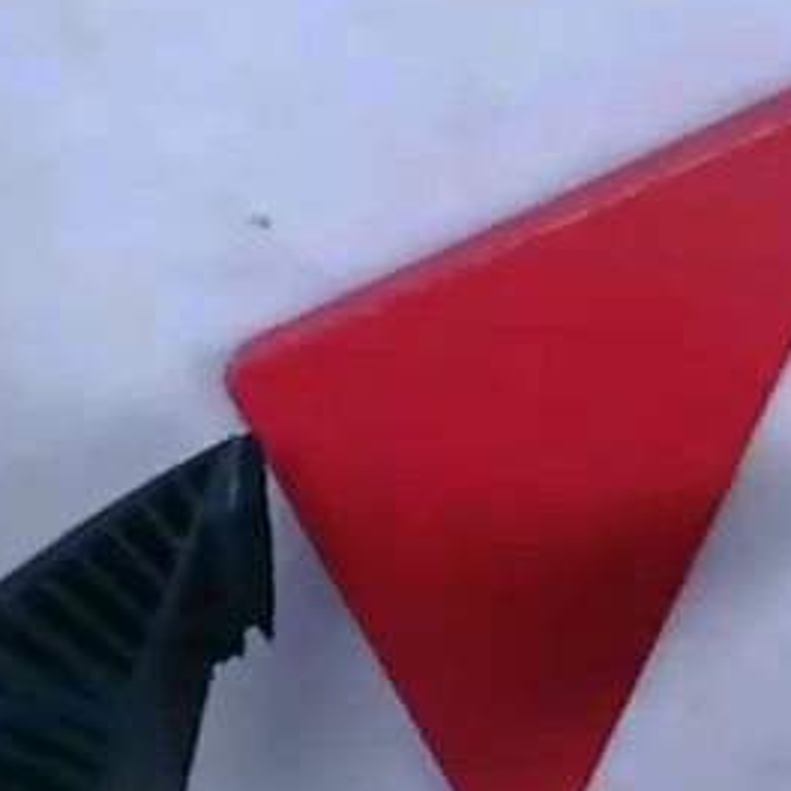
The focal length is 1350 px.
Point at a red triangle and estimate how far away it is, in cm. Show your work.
Pixel: (588, 385)
Endpoints: (338, 296), (731, 482)
Size in pixels = √((731 − 338)² + (482 − 296)²) = 435 px
Actual size ≈ 4.1 cm
Depth = focal length × actual size ÷ size in pixels = 1350 × 4.1 ÷ 435 = 12.7 cm
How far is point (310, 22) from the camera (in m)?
0.125
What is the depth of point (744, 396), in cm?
12.4
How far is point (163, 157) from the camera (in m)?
0.130
